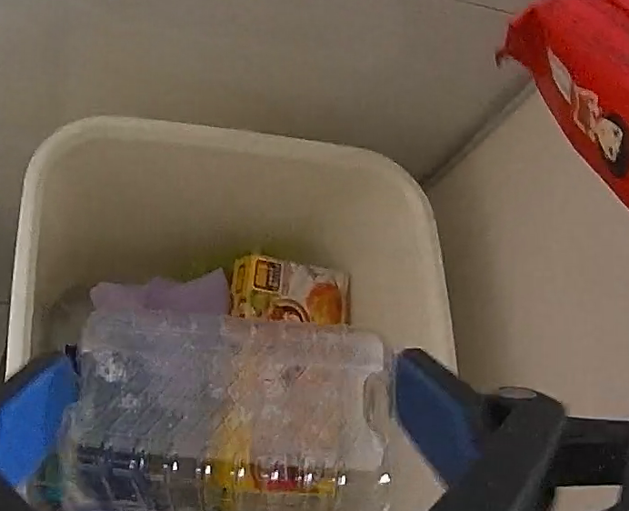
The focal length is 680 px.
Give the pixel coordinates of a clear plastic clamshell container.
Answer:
[229, 428]

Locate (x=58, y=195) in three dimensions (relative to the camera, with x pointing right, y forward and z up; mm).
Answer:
(-133, 332, 31)

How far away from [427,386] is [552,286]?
231 mm

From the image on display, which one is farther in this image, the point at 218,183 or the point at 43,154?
the point at 218,183

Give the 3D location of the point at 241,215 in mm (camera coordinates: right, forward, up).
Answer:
(-43, 394, 23)

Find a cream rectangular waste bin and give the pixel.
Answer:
(47, 242)

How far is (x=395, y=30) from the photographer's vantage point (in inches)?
12.08

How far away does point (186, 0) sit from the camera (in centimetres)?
27.3

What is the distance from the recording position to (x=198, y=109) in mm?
355

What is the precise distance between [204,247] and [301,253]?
6.2 cm

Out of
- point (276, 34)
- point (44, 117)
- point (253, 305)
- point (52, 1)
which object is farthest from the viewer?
point (253, 305)

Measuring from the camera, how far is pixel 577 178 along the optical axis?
311mm

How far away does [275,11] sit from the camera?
0.287 metres

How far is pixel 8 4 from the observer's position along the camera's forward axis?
0.257 metres

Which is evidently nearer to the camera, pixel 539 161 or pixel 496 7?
pixel 496 7

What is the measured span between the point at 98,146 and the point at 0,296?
39.9 centimetres

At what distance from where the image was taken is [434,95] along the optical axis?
1.190 feet

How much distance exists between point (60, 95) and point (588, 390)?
30.4 centimetres

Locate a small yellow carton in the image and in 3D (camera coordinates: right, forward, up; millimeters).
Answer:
[293, 296], at (-13, 408, -25)

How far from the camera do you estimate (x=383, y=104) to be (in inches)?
14.39
